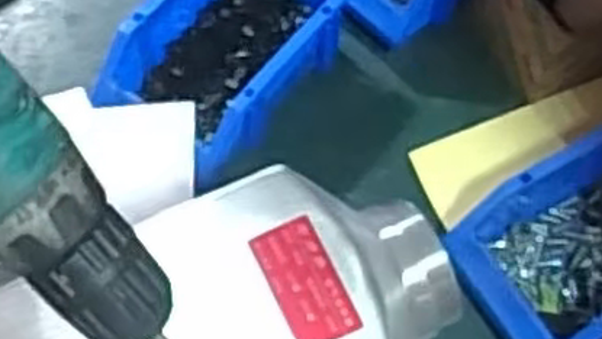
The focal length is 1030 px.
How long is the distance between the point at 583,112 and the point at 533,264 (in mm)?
138

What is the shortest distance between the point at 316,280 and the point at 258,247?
0.034 metres

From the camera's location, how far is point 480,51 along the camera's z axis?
0.801 metres

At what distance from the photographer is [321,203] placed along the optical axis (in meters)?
0.529

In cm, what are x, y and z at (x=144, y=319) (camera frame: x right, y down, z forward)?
(-5.6, 5.3, 36.8)

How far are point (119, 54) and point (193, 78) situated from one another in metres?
0.064

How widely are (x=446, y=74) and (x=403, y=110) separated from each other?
0.046 meters

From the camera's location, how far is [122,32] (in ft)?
2.391

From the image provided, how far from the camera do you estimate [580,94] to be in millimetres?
792

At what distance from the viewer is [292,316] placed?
506 mm

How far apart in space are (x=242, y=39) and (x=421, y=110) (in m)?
0.147

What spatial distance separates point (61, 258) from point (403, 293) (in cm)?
25.1

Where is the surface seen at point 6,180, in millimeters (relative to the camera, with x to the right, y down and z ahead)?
(-96, 3, 333)

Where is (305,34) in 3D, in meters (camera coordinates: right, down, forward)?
(0.003, -0.097, 0.730)

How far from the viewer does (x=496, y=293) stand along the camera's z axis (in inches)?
26.97

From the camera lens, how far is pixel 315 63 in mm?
787

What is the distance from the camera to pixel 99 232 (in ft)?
1.168

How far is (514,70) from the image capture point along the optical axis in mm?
782
